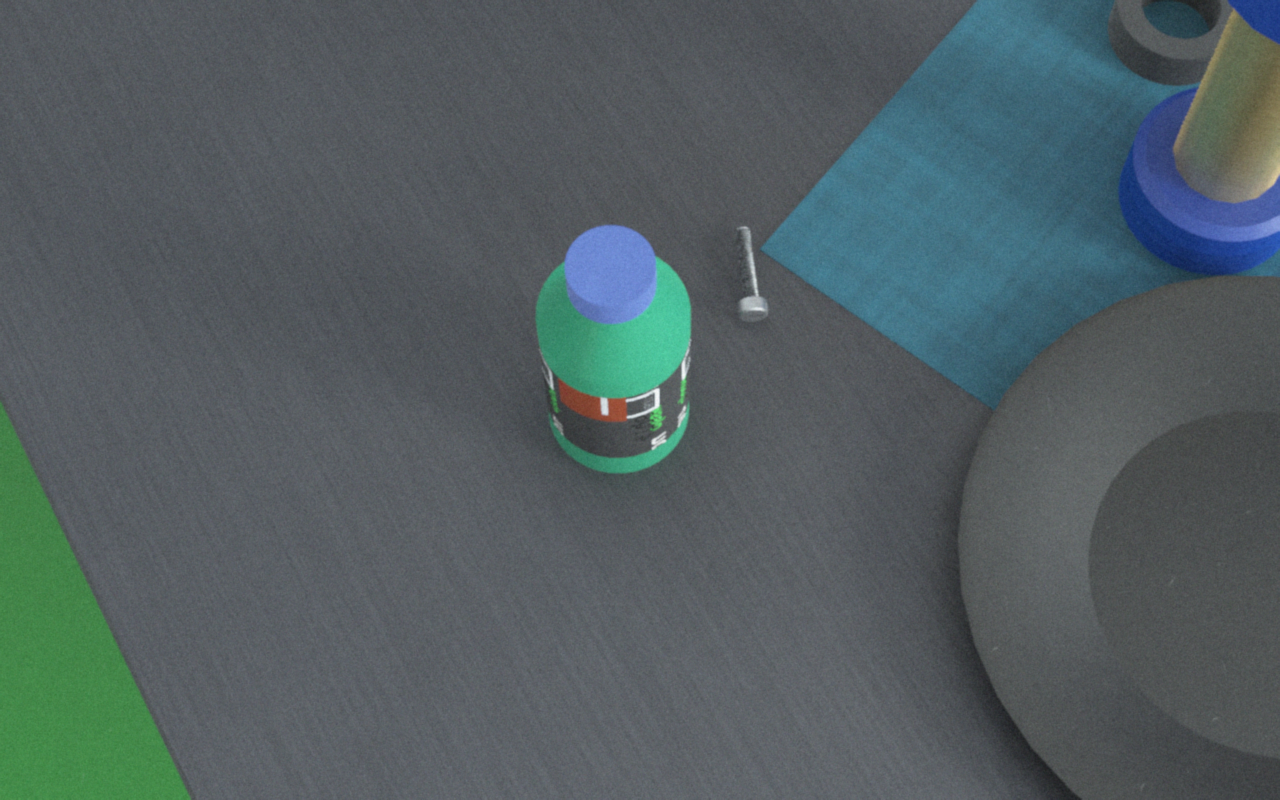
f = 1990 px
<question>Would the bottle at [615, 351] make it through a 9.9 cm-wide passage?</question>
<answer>yes</answer>
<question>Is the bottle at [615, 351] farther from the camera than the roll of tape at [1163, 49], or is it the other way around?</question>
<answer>roll of tape</answer>
